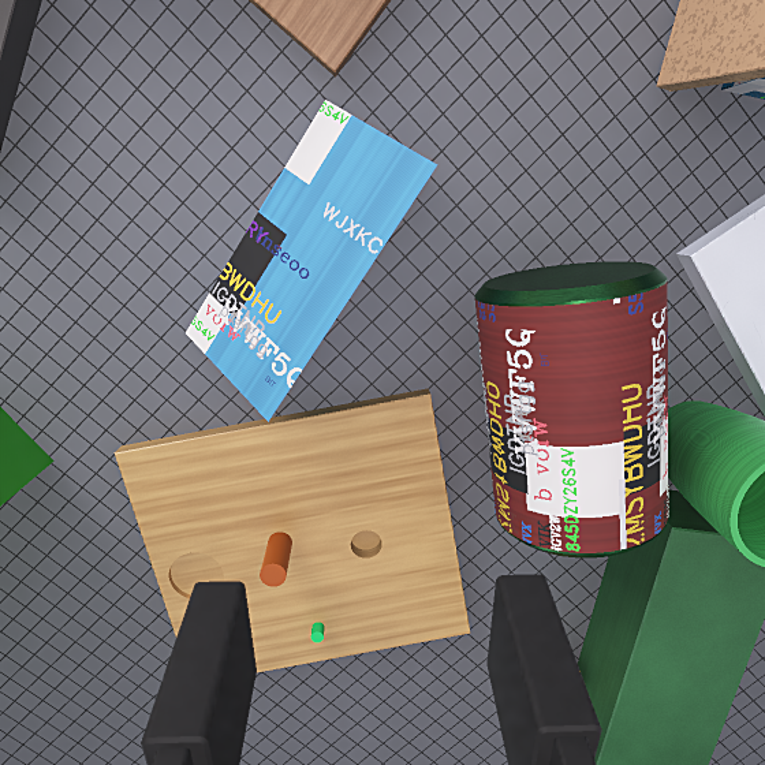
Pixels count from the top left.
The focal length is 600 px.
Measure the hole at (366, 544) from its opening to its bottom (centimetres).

0.8 centimeters

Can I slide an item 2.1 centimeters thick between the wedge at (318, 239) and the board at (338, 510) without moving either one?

no

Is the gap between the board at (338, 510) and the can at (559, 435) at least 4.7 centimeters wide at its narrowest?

no

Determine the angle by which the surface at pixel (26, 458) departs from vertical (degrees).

0 deg

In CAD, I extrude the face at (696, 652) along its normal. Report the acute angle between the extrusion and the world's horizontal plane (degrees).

90 deg

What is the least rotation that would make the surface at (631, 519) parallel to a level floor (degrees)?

14 deg

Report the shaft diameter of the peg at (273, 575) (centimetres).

1.2 centimeters

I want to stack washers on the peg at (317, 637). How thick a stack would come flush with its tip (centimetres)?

0.8 centimeters

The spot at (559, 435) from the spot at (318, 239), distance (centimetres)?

12.3 centimeters

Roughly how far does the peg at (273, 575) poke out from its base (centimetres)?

2.8 centimeters

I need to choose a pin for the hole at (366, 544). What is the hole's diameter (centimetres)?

1.6 centimeters

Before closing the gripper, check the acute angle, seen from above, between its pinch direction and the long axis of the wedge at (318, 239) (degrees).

56 deg

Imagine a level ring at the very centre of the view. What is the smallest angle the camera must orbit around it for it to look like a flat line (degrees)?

74 deg

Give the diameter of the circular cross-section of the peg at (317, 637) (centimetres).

0.7 centimeters

